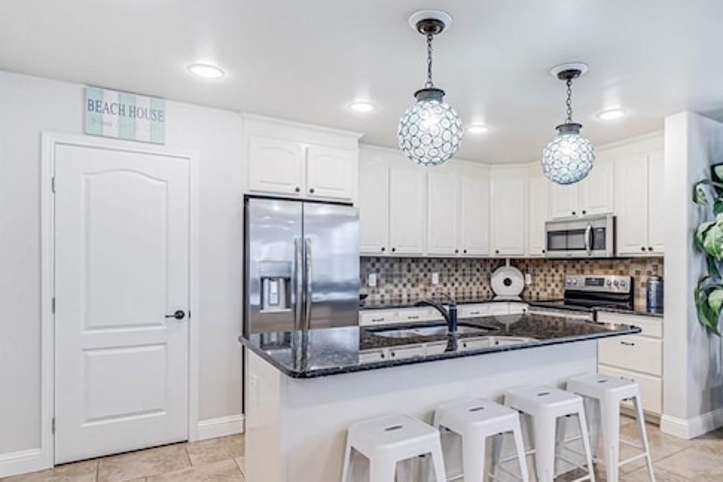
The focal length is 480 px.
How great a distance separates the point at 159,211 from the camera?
11.2 ft

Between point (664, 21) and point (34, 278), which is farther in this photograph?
point (34, 278)

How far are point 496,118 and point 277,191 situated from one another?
1760 millimetres

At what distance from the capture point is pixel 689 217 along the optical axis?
333cm

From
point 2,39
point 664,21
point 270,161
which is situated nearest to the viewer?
point 664,21

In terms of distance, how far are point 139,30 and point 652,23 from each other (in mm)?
2414

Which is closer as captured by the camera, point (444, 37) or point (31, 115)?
point (444, 37)

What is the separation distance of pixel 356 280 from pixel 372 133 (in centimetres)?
127

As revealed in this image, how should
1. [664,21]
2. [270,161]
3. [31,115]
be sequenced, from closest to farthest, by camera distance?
[664,21] < [31,115] < [270,161]

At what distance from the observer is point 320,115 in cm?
369

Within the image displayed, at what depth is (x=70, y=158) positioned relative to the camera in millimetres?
3207

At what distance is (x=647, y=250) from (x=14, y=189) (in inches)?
178

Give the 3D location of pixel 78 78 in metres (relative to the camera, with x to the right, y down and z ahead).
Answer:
(-1.69, -0.97, 3.13)

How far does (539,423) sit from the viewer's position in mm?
2137

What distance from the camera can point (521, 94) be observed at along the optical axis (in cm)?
315

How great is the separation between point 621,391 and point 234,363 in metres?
2.59

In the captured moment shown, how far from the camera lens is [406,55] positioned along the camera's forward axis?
2.63 metres

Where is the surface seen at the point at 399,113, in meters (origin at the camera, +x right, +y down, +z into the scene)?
(0.29, -0.93, 3.61)

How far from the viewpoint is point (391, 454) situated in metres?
1.73

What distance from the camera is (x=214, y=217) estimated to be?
359 cm

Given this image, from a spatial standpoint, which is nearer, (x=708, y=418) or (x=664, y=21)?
(x=664, y=21)

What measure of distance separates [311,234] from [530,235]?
257cm

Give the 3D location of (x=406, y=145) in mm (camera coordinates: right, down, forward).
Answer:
(204, -417, 2124)
